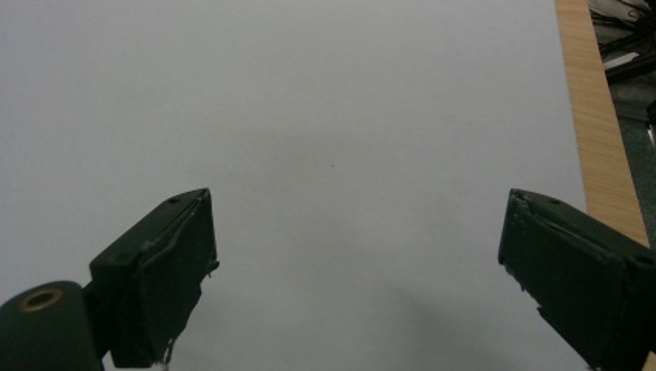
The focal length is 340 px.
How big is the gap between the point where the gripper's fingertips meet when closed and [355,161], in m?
0.06

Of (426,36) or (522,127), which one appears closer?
(522,127)

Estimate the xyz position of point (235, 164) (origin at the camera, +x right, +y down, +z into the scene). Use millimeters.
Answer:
(-44, -10, 162)

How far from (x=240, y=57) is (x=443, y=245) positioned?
16.0cm

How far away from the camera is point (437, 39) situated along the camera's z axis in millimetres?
223

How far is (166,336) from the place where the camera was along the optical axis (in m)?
0.07

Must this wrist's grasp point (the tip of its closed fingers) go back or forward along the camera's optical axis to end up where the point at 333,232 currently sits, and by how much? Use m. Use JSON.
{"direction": "forward", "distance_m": 0.031}

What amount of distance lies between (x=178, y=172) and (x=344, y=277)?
9.1 cm

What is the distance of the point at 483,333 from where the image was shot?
0.12 metres

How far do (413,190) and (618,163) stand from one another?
0.12 meters

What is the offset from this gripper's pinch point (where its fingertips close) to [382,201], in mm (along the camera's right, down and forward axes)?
(16, 1, 40)

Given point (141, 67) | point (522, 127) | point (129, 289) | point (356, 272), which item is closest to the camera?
point (129, 289)

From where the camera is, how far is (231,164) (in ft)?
0.53

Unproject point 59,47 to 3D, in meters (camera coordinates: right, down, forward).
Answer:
(-0.170, -0.087, 0.211)

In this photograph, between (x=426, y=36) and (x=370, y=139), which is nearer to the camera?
(x=370, y=139)

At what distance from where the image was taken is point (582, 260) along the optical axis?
0.220 feet

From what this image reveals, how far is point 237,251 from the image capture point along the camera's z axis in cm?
13.7

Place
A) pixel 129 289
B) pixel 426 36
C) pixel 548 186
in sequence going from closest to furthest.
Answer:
pixel 129 289 < pixel 548 186 < pixel 426 36

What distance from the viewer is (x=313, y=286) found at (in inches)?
5.13

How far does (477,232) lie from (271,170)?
0.316ft

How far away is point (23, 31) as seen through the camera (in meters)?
0.22

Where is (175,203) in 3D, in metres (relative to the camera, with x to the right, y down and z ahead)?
(-0.038, 0.005, 0.085)

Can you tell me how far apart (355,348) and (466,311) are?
0.04m

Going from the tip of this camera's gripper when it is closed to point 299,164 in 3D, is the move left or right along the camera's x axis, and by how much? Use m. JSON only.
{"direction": "left", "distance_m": 0.022}

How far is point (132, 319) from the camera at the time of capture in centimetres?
6.2

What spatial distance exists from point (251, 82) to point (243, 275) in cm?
11.4
